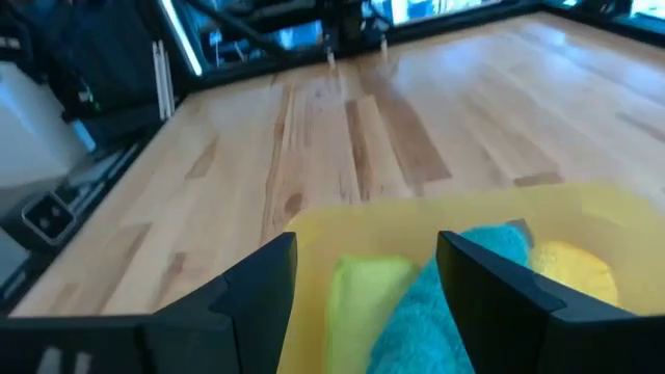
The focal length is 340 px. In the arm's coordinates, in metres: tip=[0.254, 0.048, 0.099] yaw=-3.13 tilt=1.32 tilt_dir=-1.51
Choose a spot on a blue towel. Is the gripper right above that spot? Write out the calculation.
Blue towel: at (410, 327)
Spot straight below the gripper: (391, 356)
Gap right in the image ~ 0.011 m
Gap up in the image ~ 0.012 m
Image right, in the arm's axes = (cos(yaw), sin(yaw)) = (cos(-3.13), sin(-3.13)) = (-1.000, -0.012)
Image up, in the arm's axes = (-sin(yaw), cos(yaw)) = (0.012, -1.000)
Move = gap right * image right + gap up * image up = 0.011 * (-1.000, -0.012) + 0.012 * (0.012, -1.000) = (-0.011, -0.012) m
Target = tip + move = (0.254, 0.048) + (-0.011, -0.012) = (0.243, 0.036) m
Length of the move = sqrt((-0.011)**2 + (-0.012)**2) = 0.016 m
Lined up (within 0.02 m)? 0.016 < 0.02, so yes
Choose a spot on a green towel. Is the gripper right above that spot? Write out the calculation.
Green towel: at (358, 302)
Spot straight below the gripper: (391, 356)
Gap right in the image ~ -0.015 m
Gap up in the image ~ 0.039 m
Image right, in the arm's axes = (cos(yaw), sin(yaw)) = (cos(-3.13), sin(-3.13)) = (-1.000, -0.012)
Image up, in the arm's axes = (-sin(yaw), cos(yaw)) = (0.012, -1.000)
Move = gap right * image right + gap up * image up = -0.015 * (-1.000, -0.012) + 0.039 * (0.012, -1.000) = (0.015, -0.039) m
Target = tip + move = (0.254, 0.048) + (0.015, -0.039) = (0.269, 0.009) m
Length of the move = sqrt(0.015**2 + (-0.039)**2) = 0.042 m
Lined up (within 0.02 m)? 0.042 >= 0.02, so no
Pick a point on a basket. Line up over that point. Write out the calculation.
Basket: at (416, 206)
Spot straight below the gripper: (391, 356)
Gap right in the image ~ 0.031 m
Gap up in the image ~ 0.104 m
Image right, in the arm's axes = (cos(yaw), sin(yaw)) = (cos(-3.13), sin(-3.13)) = (-1.000, -0.012)
Image up, in the arm's axes = (-sin(yaw), cos(yaw)) = (0.012, -1.000)
Move = gap right * image right + gap up * image up = 0.031 * (-1.000, -0.012) + 0.104 * (0.012, -1.000) = (-0.030, -0.104) m
Target = tip + move = (0.254, 0.048) + (-0.030, -0.104) = (0.224, -0.056) m
Length of the move = sqrt((-0.030)**2 + (-0.104)**2) = 0.108 m
Already lined up (within 0.02 m)? 0.108 >= 0.02, so no
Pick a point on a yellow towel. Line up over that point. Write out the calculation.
Yellow towel: at (572, 271)
Spot straight below the gripper: (391, 356)
Gap right in the image ~ 0.106 m
Gap up in the image ~ 0.048 m
Image right, in the arm's axes = (cos(yaw), sin(yaw)) = (cos(-3.13), sin(-3.13)) = (-1.000, -0.012)
Image up, in the arm's axes = (-sin(yaw), cos(yaw)) = (0.012, -1.000)
Move = gap right * image right + gap up * image up = 0.106 * (-1.000, -0.012) + 0.048 * (0.012, -1.000) = (-0.105, -0.049) m
Target = tip + move = (0.254, 0.048) + (-0.105, -0.049) = (0.149, -0.001) m
Length of the move = sqrt((-0.105)**2 + (-0.049)**2) = 0.116 m
Already lined up (within 0.02 m)? 0.116 >= 0.02, so no
